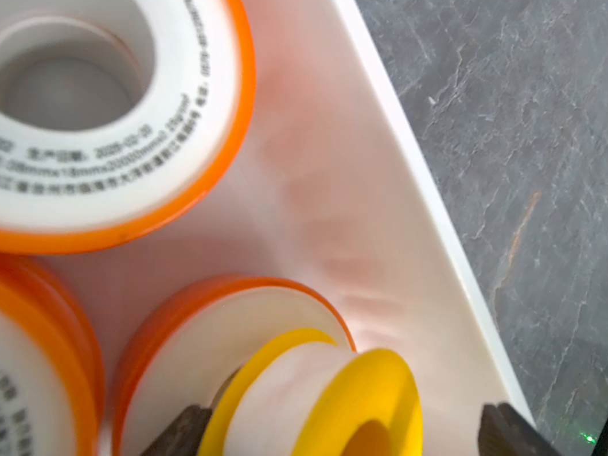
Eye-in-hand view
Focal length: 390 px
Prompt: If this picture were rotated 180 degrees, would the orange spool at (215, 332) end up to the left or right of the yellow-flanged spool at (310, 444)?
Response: Right.

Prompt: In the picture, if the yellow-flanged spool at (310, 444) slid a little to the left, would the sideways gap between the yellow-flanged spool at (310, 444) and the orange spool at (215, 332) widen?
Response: No.

